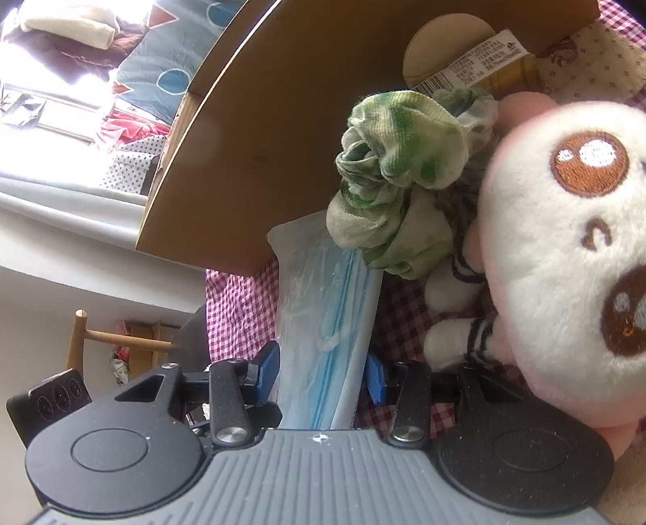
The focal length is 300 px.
Tell me how far into the scene point (116, 215) sits, measured from the camera. Measure in cm. Tell me briefly. I'd estimate 96.7 cm.
Need the closer of the pink-and-white plush toy located at (565, 250) and the printed label located at (472, 61) to the camera. Tell me briefly. The pink-and-white plush toy is in front.
For this image, determine the depth of point (240, 61). Measure in cm. Tell me briefly. Roughly 10.5 cm.
How far away does point (129, 121) sit from the point where this was shot, in cm? Tell me briefly. Maybe 153.6 cm.
How far from the camera would you say point (429, 85) is, in cm? Tell me briefly. 9.9 cm from the camera.
